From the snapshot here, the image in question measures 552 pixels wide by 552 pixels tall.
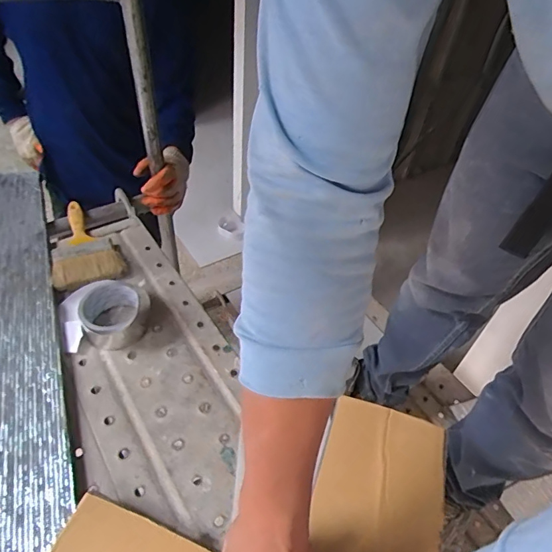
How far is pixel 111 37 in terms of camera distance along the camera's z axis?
3.815 ft

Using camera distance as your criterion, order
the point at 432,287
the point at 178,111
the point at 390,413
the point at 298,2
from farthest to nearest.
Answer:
the point at 178,111 → the point at 432,287 → the point at 390,413 → the point at 298,2

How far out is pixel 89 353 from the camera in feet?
1.887

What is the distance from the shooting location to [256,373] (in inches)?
11.53

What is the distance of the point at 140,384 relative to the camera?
55.2 centimetres

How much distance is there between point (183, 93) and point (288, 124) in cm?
86.8

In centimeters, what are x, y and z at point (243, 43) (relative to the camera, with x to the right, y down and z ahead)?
(-12.5, -90.2, 163.1)

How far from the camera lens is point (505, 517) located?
82.3 cm

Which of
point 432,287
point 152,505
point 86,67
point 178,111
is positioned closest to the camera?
point 152,505

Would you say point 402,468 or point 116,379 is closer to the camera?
point 402,468

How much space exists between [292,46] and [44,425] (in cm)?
48.4

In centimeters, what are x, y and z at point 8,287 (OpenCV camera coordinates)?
(-38.8, 1.7, 61.1)

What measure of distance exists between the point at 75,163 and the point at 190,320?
2.618ft

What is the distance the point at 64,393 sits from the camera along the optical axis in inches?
20.83

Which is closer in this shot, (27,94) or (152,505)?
(152,505)

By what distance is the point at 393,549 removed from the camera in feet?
1.384

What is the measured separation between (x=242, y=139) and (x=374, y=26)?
1760mm

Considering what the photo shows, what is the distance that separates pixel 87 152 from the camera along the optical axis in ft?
4.000

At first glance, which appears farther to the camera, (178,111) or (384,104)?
(178,111)

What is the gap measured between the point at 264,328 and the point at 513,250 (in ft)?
1.154

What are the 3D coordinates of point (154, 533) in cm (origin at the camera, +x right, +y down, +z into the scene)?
(-11.9, 25.3, 41.5)

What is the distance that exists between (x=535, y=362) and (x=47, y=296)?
66.5 cm

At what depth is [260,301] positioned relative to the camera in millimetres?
279
